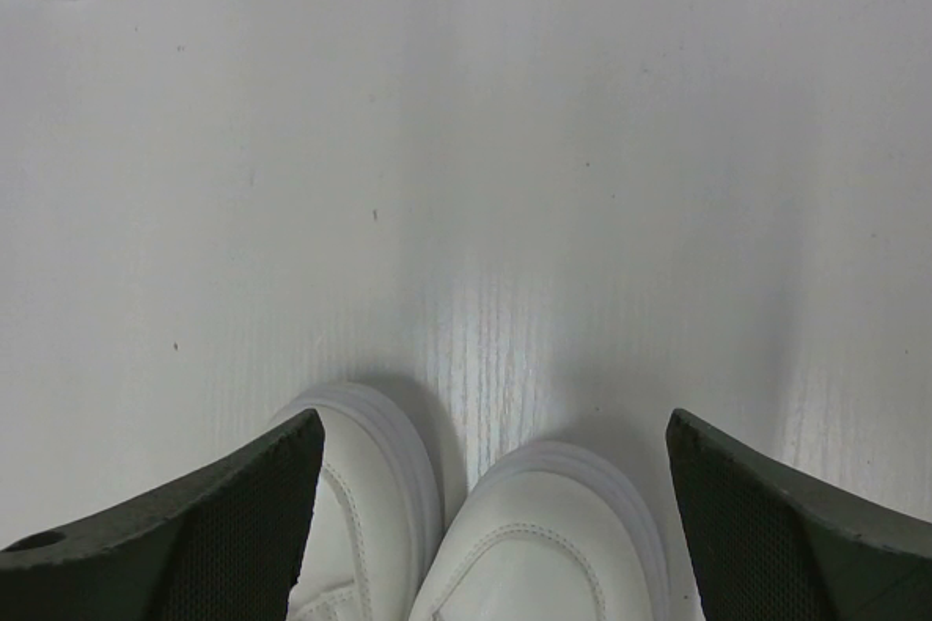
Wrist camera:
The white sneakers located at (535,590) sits 7 cm from the gripper's fingertips.
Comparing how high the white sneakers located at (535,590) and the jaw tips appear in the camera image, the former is lower.
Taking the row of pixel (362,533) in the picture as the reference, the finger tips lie above it.
